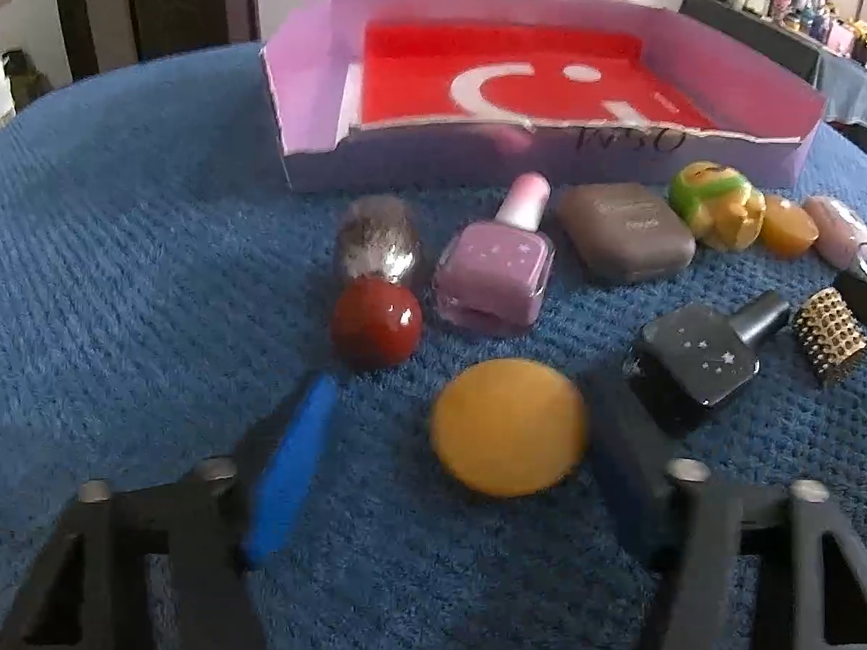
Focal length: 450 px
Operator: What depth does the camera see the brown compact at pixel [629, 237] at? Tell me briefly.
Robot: 168 mm or so.
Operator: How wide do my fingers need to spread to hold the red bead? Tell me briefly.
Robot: Just about 27 mm.
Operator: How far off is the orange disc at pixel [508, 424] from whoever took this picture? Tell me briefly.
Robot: Roughly 106 mm.
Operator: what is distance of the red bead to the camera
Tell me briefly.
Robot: Estimated at 128 mm.
